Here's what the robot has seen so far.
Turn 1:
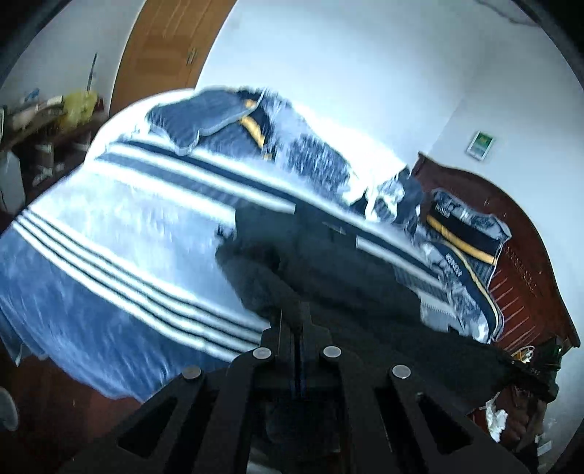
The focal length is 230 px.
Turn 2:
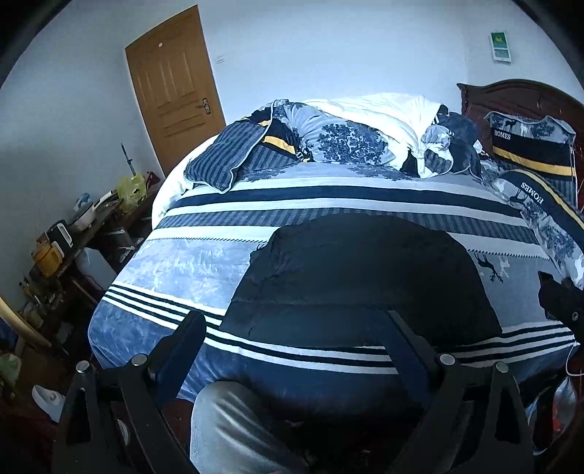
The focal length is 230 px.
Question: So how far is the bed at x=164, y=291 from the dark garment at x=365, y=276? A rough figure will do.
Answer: I get 521 millimeters.

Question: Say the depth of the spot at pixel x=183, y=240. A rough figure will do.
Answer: Roughly 739 millimeters from the viewpoint.

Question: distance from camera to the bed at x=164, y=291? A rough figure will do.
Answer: Somewhere near 554 millimeters.

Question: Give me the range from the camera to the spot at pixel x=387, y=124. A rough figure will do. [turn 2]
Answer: Around 843 millimeters.

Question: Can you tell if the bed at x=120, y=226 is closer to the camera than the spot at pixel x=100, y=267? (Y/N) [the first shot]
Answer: N

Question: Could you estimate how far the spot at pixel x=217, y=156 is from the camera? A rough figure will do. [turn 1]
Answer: Roughly 834 millimeters.

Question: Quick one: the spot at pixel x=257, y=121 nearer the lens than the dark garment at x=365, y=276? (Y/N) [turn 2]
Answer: N

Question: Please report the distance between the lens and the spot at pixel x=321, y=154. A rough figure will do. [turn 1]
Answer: Looks like 993 millimeters.

